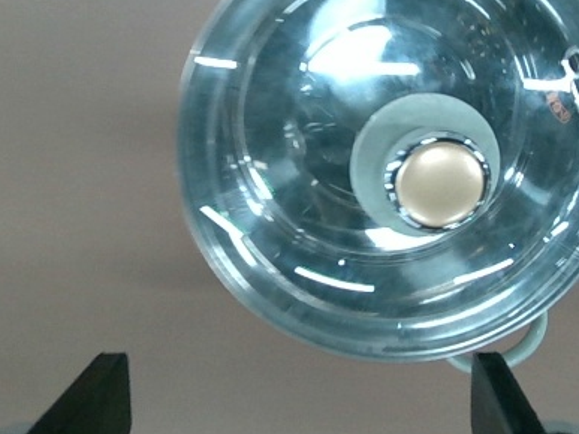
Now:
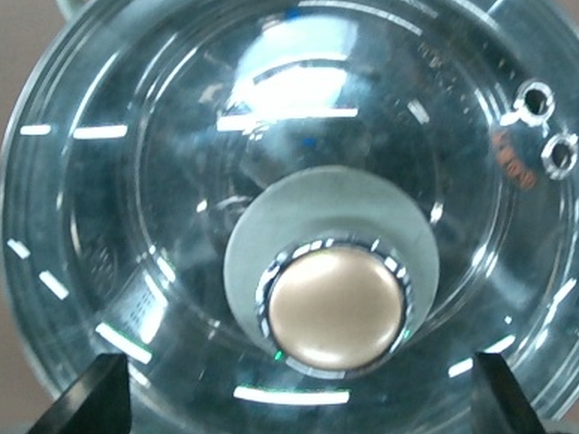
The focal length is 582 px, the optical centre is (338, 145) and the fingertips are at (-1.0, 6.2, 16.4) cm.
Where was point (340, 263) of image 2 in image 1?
[445, 152]
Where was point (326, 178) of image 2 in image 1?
[429, 100]
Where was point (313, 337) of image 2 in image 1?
[425, 202]
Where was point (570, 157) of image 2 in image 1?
out of view
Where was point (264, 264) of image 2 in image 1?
[389, 155]
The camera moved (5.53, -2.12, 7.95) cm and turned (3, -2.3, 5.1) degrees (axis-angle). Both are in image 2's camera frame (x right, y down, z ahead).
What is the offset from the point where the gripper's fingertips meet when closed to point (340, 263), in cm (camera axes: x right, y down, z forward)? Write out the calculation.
In image 1: (445, 152)
Lens distortion: small
With the camera's turn undone = (445, 152) rotated by (-3, 2.3, -5.1) degrees = (471, 172)
Parallax in x = 471 - 340 = 131 px
Pixels from centre = 471 - 338 = 133 px
Depth = (focal length * move right - pixels from centre * move ahead) / parallax = (582 * 5.53 - 133 * 7.95) / 131 = (3218.46 - 1057.35) / 131 = 2161.11 / 131 = 16.5 cm
Right of the camera = (x - centre x) * depth / focal length = (340 - 338) * 16.5 / 582 = 0.1 cm
Down from the camera = (y - centre y) * depth / focal length = (263 - 145) * 16.5 / 582 = 3.3 cm
From the fingertips = (right, down, depth) - fingertips = (0.1, 3.3, 16.5) - (-1.0, 6.2, 16.4) = (1.1, -2.9, 0.1) cm
Between the fingers? no
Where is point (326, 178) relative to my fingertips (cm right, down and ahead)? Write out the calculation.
In image 1: (429, 100)
Lens distortion: small
With the camera's turn undone = (429, 100) rotated by (-3, 2.3, -5.1) degrees = (450, 121)
Parallax in x = 450 - 326 = 124 px
Pixels from centre = 450 - 338 = 112 px
Depth = (focal length * move right - pixels from centre * move ahead) / parallax = (582 * 5.53 - 112 * 7.95) / 124 = (3218.46 - 890.4) / 124 = 2328.06 / 124 = 18.8 cm
Right of the camera = (x - centre x) * depth / focal length = (326 - 338) * 18.8 / 582 = -0.4 cm
Down from the camera = (y - centre y) * depth / focal length = (178 - 145) * 18.8 / 582 = 1.1 cm
From the fingertips = (right, down, depth) - fingertips = (-0.4, 1.1, 18.8) - (-1.0, 6.2, 16.4) = (0.6, -5.1, 2.4) cm
Between the fingers? no
